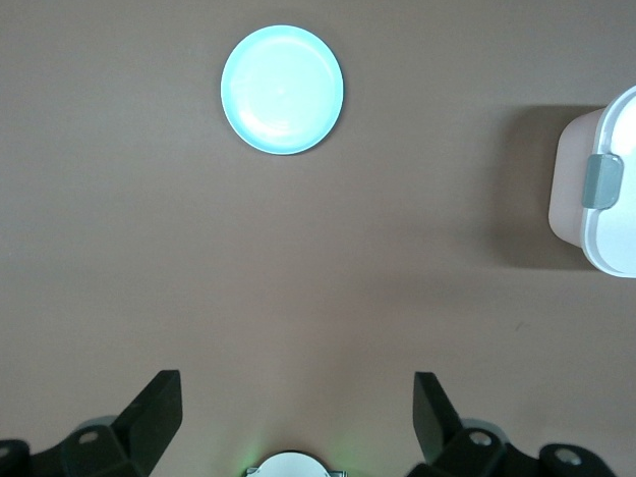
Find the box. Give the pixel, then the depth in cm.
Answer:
(610,190), 46.9 cm

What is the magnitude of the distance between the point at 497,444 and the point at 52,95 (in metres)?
0.76

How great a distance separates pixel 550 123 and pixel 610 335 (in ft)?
1.24

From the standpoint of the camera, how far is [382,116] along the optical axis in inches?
24.20

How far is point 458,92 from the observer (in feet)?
1.98

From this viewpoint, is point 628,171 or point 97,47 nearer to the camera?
point 628,171

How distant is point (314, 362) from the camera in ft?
2.28

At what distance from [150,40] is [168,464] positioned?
74.9 centimetres

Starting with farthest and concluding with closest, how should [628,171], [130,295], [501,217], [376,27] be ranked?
[130,295] > [501,217] > [376,27] > [628,171]

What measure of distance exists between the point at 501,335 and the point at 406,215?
270 mm

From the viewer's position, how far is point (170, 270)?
26.49 inches

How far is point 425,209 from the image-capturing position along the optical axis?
638 millimetres

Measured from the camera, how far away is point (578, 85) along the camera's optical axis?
0.59 meters

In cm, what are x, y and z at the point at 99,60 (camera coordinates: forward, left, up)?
(61.5, 34.0, 27.6)

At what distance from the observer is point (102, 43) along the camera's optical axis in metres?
0.61

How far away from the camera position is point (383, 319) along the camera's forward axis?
2.214 feet

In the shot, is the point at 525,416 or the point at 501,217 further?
the point at 525,416

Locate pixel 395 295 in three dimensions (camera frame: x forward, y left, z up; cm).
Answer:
(66.6, -13.1, -9.6)
